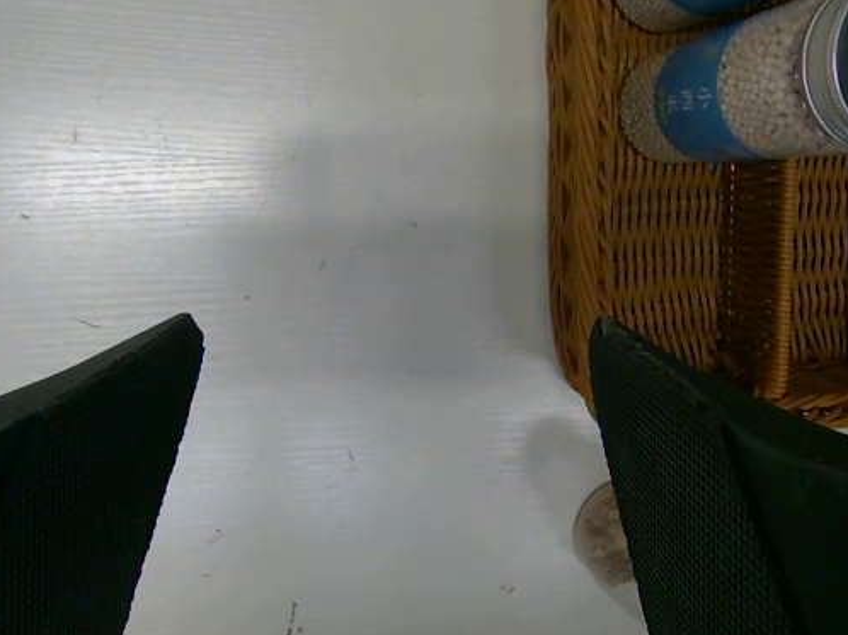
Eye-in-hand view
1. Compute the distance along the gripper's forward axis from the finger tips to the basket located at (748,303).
0.118 m forward.
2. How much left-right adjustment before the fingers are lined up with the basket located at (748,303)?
Probably 0.177 m to the right.
